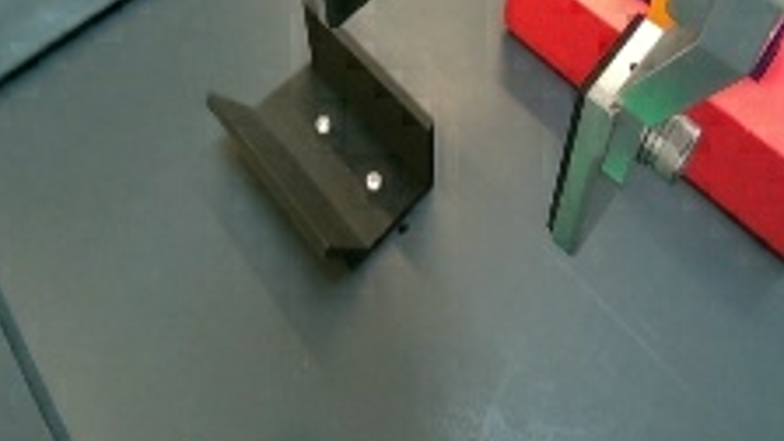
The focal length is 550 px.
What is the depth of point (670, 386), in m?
0.302
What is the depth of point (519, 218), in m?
0.350
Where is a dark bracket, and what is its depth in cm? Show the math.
Position in the image: (341, 148)
Edges: (278, 89), (404, 215)
Apparent span = √((404 − 278)² + (215 − 89)²) = 178 px
Real span ≈ 12.0 cm
Distance = focal length × real span ÷ apparent span = 550 × 12.0 ÷ 178 = 37.1 cm
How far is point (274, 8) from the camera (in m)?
0.435
